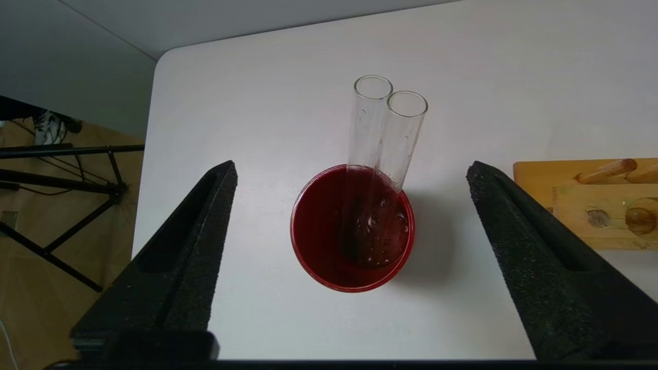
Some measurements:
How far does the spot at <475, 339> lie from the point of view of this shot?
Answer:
10.3 in
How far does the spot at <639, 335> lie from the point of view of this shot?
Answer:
2.5 in
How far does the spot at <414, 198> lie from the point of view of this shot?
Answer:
11.6 in
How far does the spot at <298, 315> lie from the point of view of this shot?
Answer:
12.1 in
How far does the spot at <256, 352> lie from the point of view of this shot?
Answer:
12.4 in
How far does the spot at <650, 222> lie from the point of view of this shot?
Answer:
9.2 in
